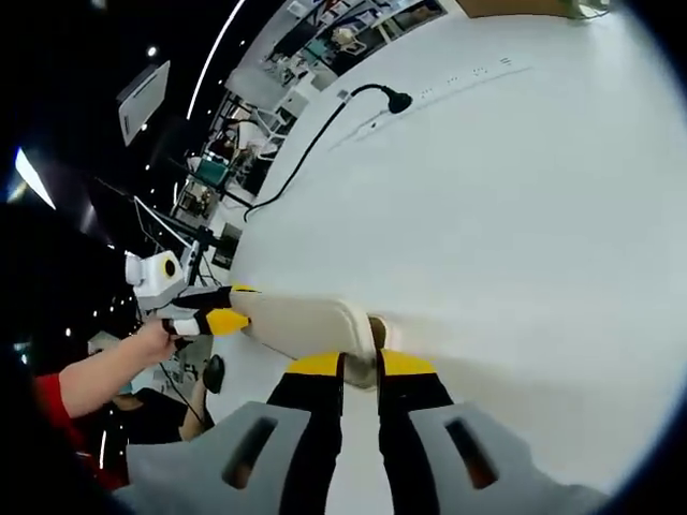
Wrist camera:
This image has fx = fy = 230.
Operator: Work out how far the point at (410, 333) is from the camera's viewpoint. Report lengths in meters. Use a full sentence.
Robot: The estimated depth of the point at (410, 333) from the camera is 0.154 meters.
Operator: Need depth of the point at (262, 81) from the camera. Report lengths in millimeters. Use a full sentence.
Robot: The point at (262, 81) lies at roughly 3941 millimeters from the camera.
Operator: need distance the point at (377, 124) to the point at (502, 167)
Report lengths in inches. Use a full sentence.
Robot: The segment joining the point at (377, 124) and the point at (502, 167) has a length of 8.6 inches.
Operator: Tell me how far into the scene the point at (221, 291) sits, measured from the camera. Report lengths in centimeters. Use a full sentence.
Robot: From where the picture was taken, the point at (221, 291) is about 28.6 centimeters away.
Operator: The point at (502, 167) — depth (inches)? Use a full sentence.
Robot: From the viewpoint of this photo, the point at (502, 167) is 5.7 inches away.
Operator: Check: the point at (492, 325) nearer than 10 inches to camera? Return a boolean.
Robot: True
